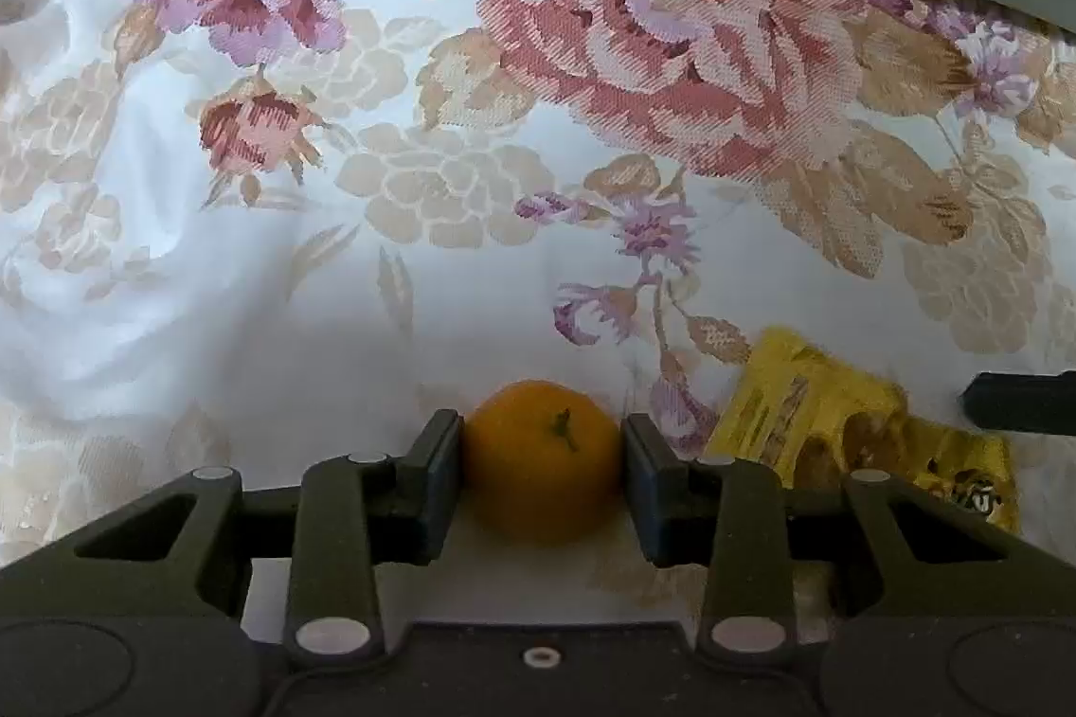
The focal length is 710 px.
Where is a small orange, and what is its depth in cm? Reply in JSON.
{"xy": [542, 457], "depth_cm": 13.2}
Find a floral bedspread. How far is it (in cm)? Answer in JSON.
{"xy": [289, 162], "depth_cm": 20.9}
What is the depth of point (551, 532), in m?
0.137
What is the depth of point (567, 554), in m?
0.147
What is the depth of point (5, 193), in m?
0.190
